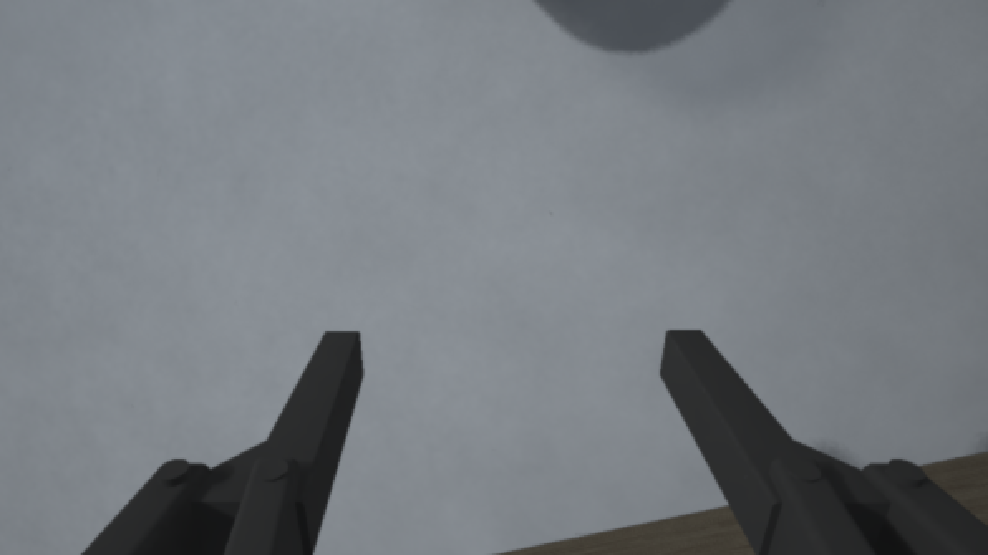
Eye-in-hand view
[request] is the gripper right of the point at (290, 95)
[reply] yes
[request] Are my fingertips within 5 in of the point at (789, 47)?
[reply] no
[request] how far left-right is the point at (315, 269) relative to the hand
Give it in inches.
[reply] Just about 3.9 in to the left.
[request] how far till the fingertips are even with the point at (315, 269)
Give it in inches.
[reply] 8.2 in ahead.
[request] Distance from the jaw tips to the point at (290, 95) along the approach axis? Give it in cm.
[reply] Estimated 21.9 cm.
